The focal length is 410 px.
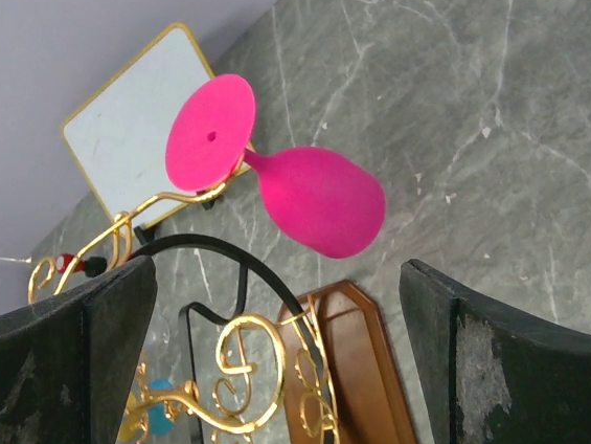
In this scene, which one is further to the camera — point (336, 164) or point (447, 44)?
point (447, 44)

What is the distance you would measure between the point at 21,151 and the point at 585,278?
81.4 centimetres

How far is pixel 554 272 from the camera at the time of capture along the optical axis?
0.346m

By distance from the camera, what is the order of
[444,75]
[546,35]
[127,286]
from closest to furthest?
[127,286]
[546,35]
[444,75]

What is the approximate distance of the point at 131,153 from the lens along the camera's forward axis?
61.4 cm

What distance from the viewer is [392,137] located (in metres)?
0.462

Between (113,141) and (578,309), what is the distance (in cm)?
61.3

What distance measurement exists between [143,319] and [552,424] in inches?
4.52

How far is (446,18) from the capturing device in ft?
1.494

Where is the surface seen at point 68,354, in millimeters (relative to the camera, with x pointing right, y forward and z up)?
(-50, 90, -29)

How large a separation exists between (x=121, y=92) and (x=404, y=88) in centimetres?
39.4

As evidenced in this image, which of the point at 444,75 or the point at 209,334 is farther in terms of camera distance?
the point at 209,334

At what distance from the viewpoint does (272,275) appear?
0.420 metres

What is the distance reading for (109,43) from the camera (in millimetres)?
592

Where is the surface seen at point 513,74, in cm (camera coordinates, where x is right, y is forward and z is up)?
(21.4, 40.0, 14.5)

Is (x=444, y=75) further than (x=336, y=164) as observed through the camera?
Yes

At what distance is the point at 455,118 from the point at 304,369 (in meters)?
0.309

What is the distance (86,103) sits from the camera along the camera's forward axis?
0.615m

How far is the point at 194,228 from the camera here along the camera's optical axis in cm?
62.5

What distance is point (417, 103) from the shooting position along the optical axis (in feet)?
1.489

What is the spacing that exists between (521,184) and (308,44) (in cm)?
34.6

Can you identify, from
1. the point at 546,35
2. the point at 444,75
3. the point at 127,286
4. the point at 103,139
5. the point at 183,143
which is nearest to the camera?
the point at 127,286

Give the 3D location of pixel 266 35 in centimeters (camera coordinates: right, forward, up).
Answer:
(-4.5, 62.5, 28.7)
